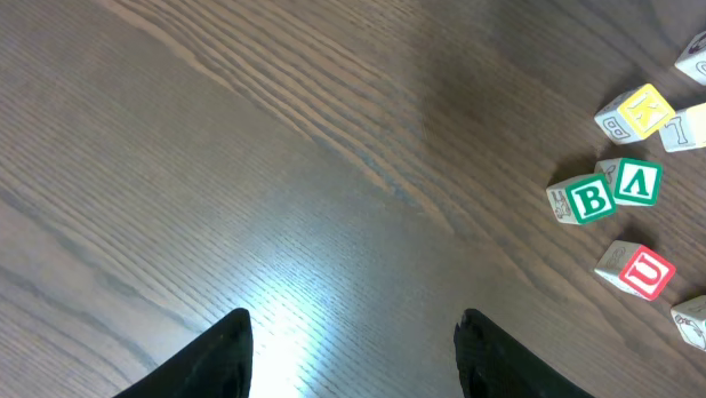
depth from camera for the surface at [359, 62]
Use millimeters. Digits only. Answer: 308
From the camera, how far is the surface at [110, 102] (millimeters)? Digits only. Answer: 320
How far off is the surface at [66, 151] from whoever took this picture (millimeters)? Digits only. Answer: 322
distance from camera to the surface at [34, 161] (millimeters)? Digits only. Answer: 324
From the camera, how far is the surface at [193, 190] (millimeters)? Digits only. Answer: 316
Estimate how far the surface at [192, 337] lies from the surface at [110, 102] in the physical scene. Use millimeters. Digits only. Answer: 216
